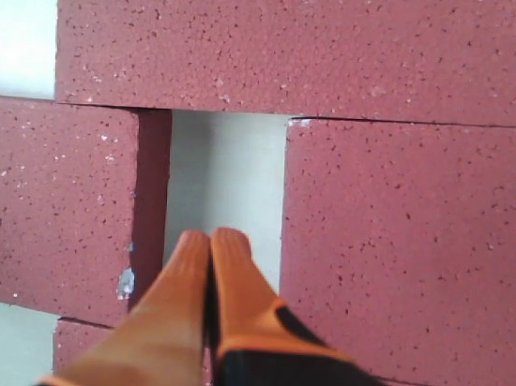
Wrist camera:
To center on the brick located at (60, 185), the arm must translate left.
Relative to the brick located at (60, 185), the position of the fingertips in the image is lower.
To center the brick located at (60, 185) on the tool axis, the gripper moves 0.084 metres to the left and 0.042 metres down.
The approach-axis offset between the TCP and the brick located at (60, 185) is 0.134 metres.
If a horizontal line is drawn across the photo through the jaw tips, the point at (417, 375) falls below it.
